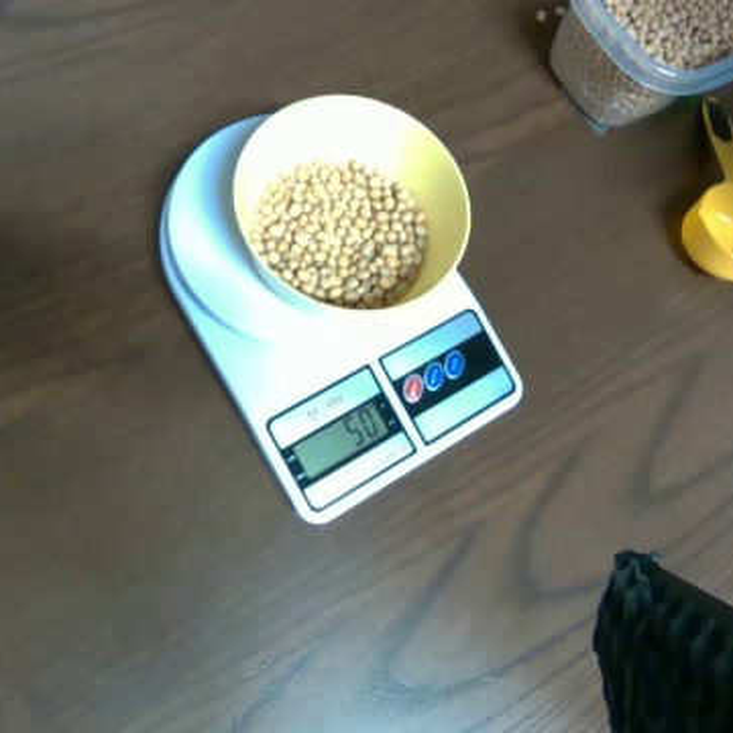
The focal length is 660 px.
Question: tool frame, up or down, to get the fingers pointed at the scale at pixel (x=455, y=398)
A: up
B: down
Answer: B: down

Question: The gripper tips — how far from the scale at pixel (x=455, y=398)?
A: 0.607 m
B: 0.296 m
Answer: B: 0.296 m

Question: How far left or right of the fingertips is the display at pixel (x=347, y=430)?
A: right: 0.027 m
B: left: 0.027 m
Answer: A: right: 0.027 m

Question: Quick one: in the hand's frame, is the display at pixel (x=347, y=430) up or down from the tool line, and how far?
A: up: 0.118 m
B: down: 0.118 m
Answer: B: down: 0.118 m

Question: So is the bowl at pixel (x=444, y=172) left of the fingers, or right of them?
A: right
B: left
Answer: A: right

